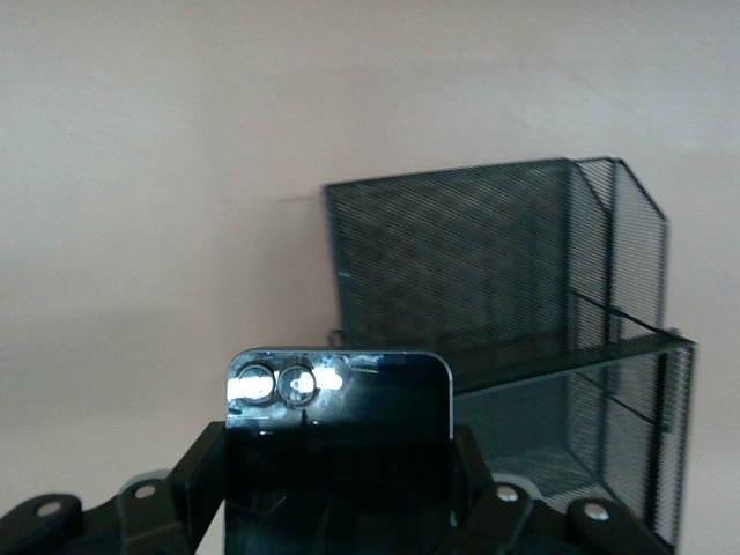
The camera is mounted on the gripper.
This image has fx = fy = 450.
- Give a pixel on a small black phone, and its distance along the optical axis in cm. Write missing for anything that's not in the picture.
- (x=338, y=452), 14.3 centimeters
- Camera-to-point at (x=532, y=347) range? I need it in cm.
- About 47.6 centimeters.
